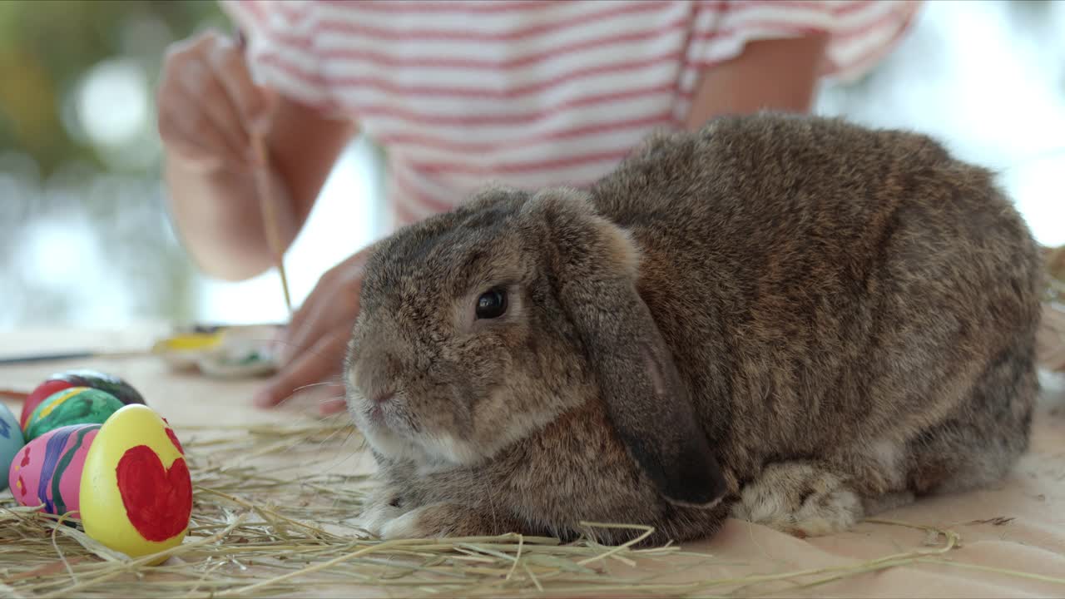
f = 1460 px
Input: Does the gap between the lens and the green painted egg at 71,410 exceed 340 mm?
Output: yep
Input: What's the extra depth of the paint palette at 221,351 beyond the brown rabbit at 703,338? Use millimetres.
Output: around 309 mm
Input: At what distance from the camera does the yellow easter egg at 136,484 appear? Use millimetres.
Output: around 535 mm
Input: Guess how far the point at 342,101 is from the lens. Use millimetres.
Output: around 970 mm
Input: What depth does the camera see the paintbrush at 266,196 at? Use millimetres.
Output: around 877 mm
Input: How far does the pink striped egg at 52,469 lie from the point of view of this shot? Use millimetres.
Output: around 564 mm
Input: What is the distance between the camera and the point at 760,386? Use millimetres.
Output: around 592 mm
